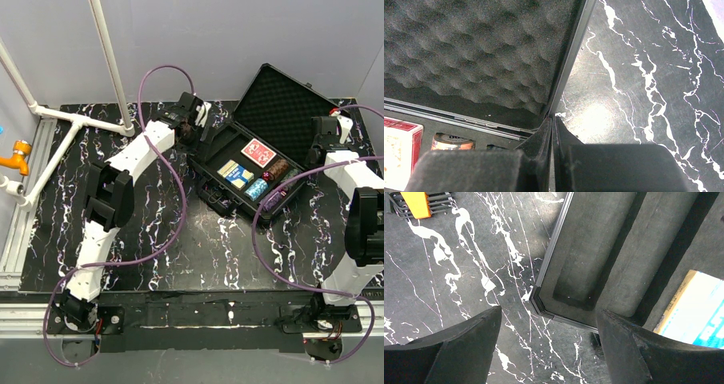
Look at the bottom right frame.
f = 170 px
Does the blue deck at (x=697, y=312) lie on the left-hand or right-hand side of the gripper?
right
